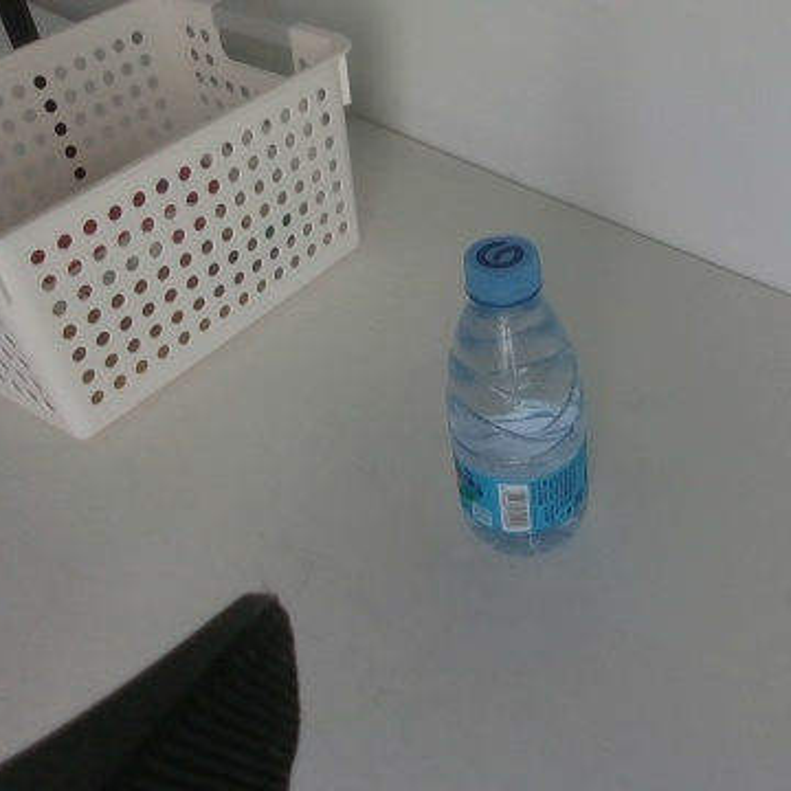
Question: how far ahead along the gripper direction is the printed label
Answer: That'd be 0.313 meters.

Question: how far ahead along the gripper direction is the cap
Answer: That'd be 0.303 meters.

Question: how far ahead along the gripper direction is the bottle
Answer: That'd be 0.299 meters.

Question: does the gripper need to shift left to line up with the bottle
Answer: yes

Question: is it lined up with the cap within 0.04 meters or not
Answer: yes

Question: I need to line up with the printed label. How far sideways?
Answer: It comes to 0.021 meters left.

